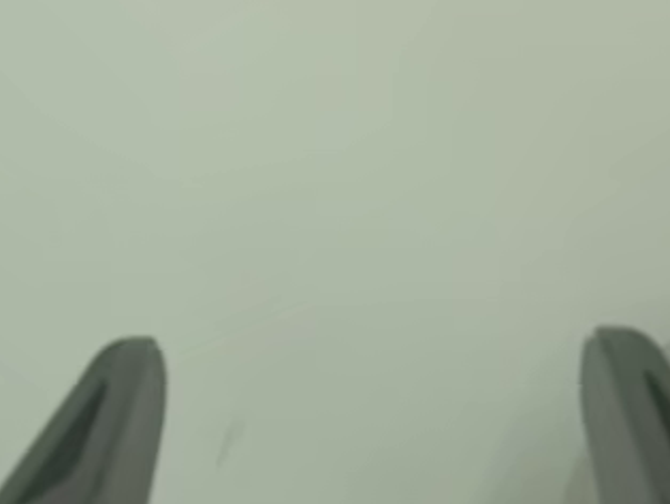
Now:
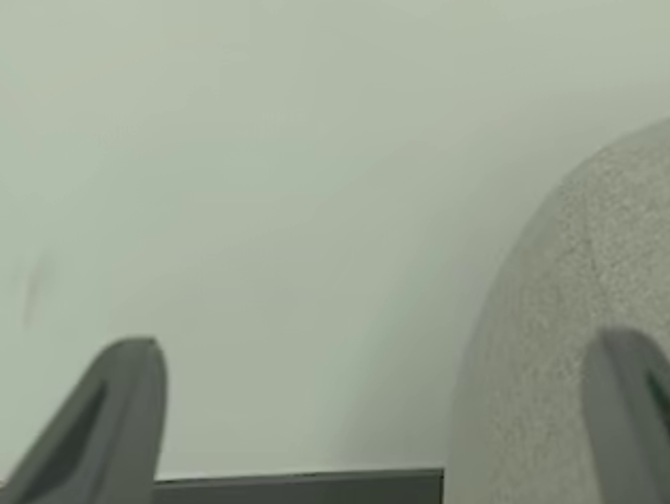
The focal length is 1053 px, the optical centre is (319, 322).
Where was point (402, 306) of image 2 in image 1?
[514, 463]
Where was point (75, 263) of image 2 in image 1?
[266, 421]
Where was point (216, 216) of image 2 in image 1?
[376, 389]
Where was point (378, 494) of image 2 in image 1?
out of view
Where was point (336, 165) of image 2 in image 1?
[468, 354]
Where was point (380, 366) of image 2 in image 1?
out of view
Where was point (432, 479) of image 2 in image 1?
out of view
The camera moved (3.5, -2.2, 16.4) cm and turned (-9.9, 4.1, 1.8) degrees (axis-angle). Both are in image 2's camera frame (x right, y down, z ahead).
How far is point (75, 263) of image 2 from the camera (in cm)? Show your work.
Match in image 1: (266, 421)
Lens distortion: small
With the camera's turn undone = (266, 421) rotated by (9.9, -4.1, -1.8) degrees = (190, 241)
Shift in x = 190 − 75 = 115 px
Pixels from centre = 190 − 319 = -129 px
Depth = (focal length × move right − pixels from centre × move ahead) / shift = (1053 × 3.5 − (-129) × 16.4) / 115 = (3685.5 − (-2115.6)) / 115 = 5801.1 / 115 = 50.4 cm
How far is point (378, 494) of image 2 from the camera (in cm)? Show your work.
Match in image 1: out of view, so can't triangulate
Depth ≈ 60.8 cm
